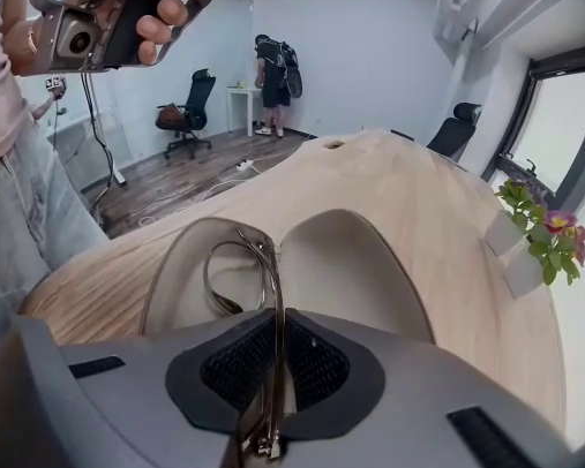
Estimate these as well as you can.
pixel of the person: [276, 70]
the surface at [425, 285] depth from viewpoint (m): 0.16
